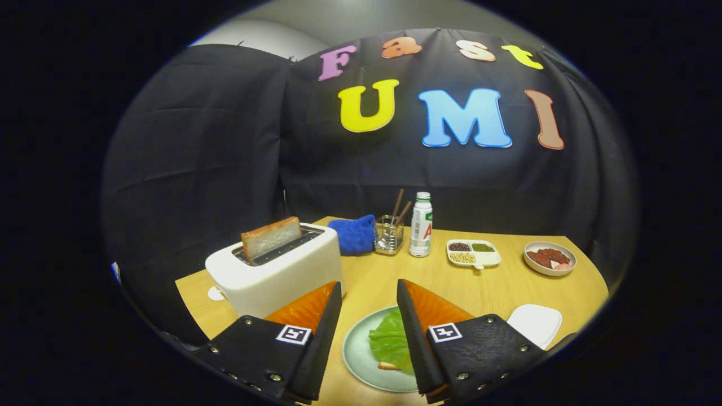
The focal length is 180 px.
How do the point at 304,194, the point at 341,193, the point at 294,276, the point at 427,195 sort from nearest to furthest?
the point at 294,276, the point at 427,195, the point at 341,193, the point at 304,194

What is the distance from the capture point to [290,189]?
3.317ft

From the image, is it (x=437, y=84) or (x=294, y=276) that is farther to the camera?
(x=437, y=84)

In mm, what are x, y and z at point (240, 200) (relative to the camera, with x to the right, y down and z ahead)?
(-666, -59, 815)

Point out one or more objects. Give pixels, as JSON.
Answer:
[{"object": "plate", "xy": [355, 349]}]

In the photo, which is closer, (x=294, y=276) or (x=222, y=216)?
(x=294, y=276)

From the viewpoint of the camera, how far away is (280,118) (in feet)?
3.02

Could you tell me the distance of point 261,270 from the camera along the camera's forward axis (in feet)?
0.59

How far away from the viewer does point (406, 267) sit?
465 millimetres

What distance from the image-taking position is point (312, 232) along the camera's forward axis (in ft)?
1.02

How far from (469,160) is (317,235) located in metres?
0.61

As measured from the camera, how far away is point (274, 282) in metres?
0.18

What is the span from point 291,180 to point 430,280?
924mm

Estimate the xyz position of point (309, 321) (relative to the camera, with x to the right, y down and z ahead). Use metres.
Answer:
(-0.031, 0.071, 0.081)

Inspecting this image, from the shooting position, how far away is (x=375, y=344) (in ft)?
0.65

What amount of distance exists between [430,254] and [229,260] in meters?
0.52

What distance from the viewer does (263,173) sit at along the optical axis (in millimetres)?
921

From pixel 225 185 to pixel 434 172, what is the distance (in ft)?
3.18
